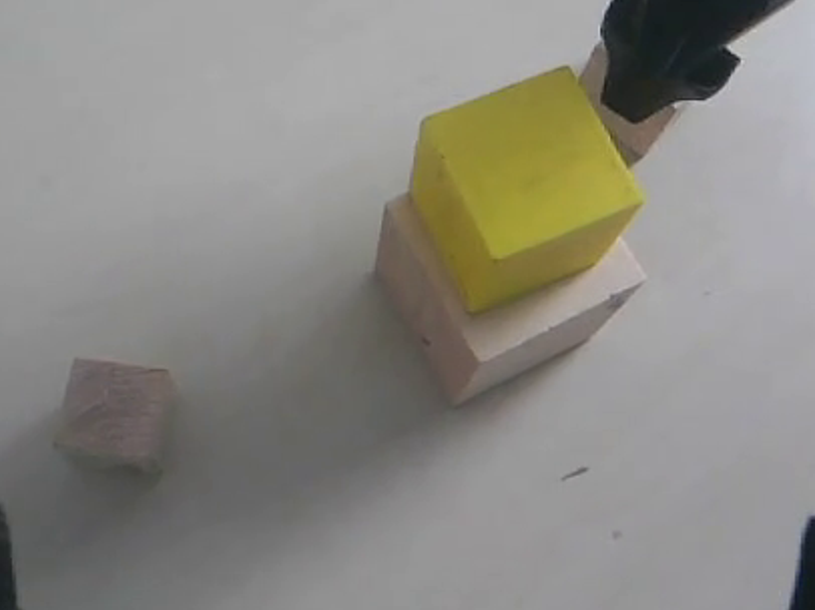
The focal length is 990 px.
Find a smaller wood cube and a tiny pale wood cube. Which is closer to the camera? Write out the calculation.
Smaller wood cube: pixel (635, 139), depth ~ 50.2 cm
Tiny pale wood cube: pixel (117, 406), depth ~ 40.6 cm
Compare the depths: 40.6 < 50.2
Answer: tiny pale wood cube
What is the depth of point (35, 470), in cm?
43.3
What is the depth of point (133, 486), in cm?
43.5
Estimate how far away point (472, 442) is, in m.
0.456
